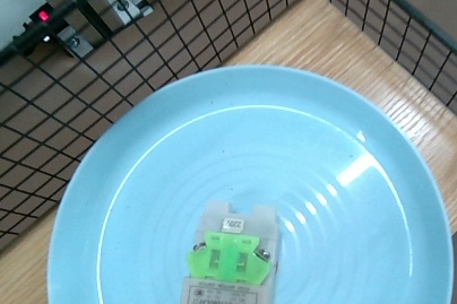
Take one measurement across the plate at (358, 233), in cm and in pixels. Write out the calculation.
Real span ≈ 18.3 cm
Edges: (49, 250), (451, 250)
Span in pixels = 451 − 49 = 402 px
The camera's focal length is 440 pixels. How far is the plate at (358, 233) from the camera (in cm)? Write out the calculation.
Distance = focal length × real span ÷ span in pixels = 440 × 18.3 ÷ 402 = 20.0 cm
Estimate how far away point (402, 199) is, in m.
0.22
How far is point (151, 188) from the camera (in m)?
0.23
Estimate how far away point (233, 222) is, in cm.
20.4
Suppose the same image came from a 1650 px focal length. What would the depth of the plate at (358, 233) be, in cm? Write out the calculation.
Distance = focal length × real span ÷ span in pixels = 1650 × 18.3 ÷ 402 = 75.1 cm
